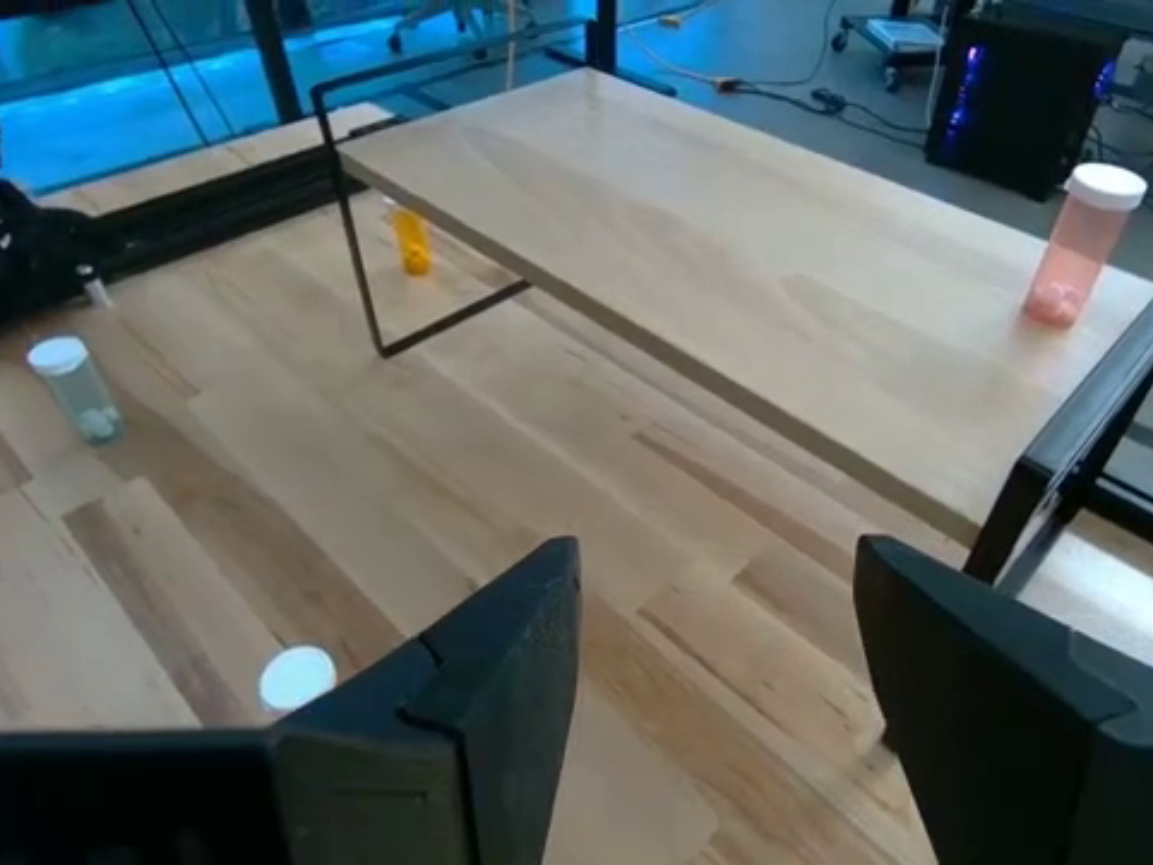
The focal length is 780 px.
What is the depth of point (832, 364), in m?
0.306
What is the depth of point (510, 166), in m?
0.425
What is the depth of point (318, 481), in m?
0.452
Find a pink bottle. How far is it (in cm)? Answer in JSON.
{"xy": [1108, 191], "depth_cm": 29.2}
